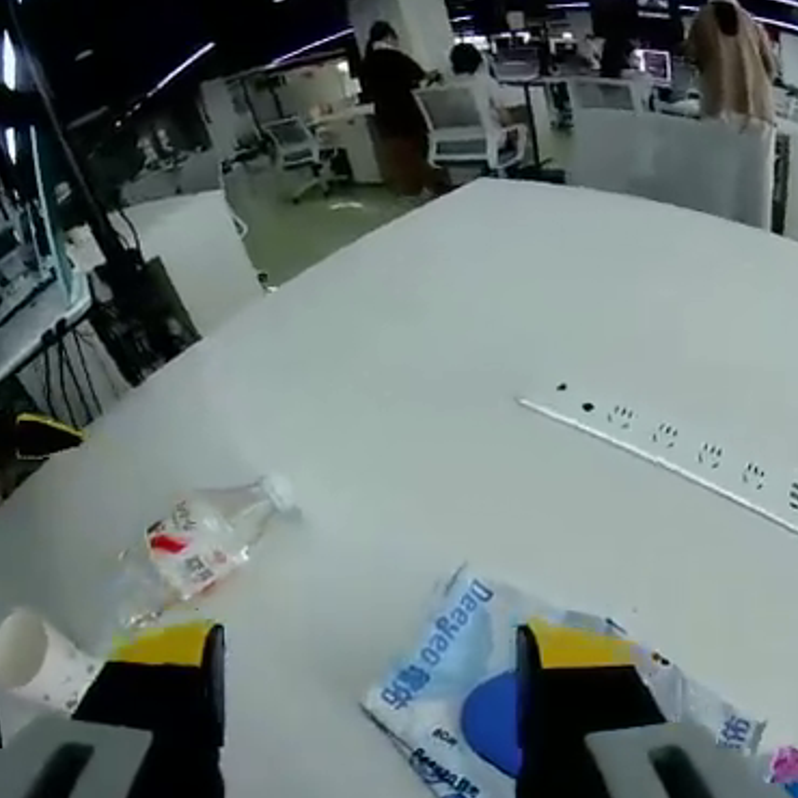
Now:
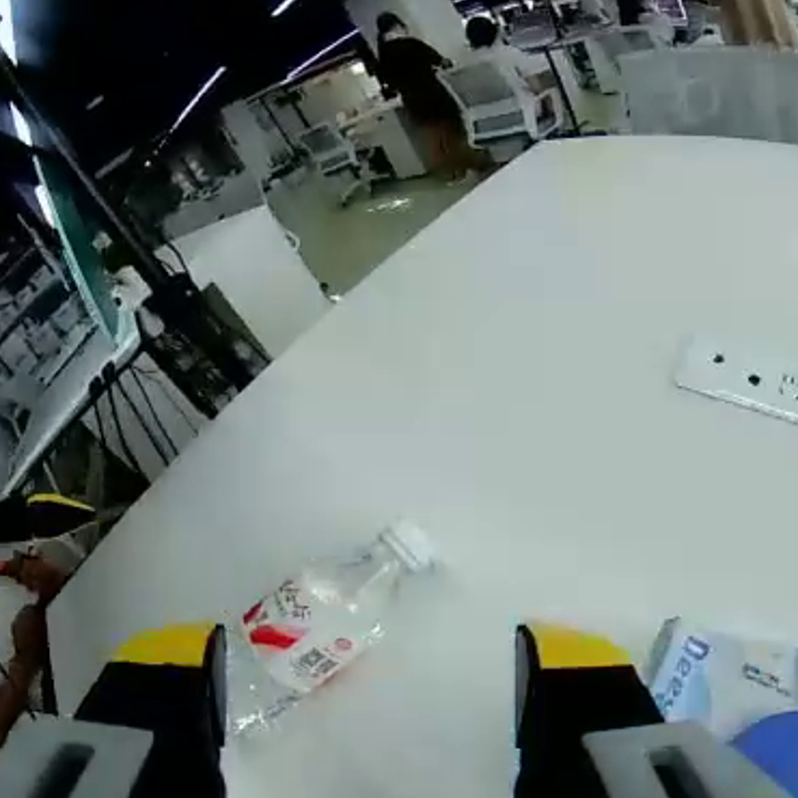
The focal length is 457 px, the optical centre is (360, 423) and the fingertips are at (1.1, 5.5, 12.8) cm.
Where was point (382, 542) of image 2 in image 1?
[259, 486]
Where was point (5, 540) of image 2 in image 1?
out of view
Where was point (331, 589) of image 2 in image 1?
[215, 511]
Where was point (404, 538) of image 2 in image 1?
[276, 485]
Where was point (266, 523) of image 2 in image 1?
[173, 469]
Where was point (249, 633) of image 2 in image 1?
[150, 540]
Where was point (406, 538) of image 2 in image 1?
[278, 486]
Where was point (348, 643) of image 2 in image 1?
[223, 557]
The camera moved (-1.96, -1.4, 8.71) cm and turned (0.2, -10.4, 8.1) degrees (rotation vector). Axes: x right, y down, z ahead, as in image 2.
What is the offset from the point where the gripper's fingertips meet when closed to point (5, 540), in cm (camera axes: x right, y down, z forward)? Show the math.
Match in image 1: out of view, so can't triangulate
Depth ≈ 21.4 cm
Right of the camera ≈ -22.2 cm
Down from the camera ≈ 7.3 cm
Offset = (right, down, depth) - fingertips = (-22.2, 7.3, 21.4) - (1.1, 5.5, 12.8) = (-23.3, 1.8, 8.6) cm
Between the fingers? no
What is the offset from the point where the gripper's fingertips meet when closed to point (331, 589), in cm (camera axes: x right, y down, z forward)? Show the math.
Match in image 1: (215, 511)
Lens distortion: small
Corrected for the turn = (215, 511) rotated by (-0.2, 10.4, -8.1) degrees = (315, 523)
Disparity in y = 523 - 589 = -66 px
Pixels from centre = 523 - 423 = 100 px
Depth = (focal length · move down - pixels from centre · move ahead) / disparity = (457 · (-1.4) - 100 · 8.71) / (-66) = (-639.8 - 871) / (-66) = -1510.8 / (-66) = 22.9 cm
Right of the camera ≈ -1.5 cm
Down from the camera ≈ 8.8 cm
Offset = (right, down, depth) - fingertips = (-1.5, 8.8, 22.9) - (1.1, 5.5, 12.8) = (-2.6, 3.3, 10.1) cm
Between the fingers? no
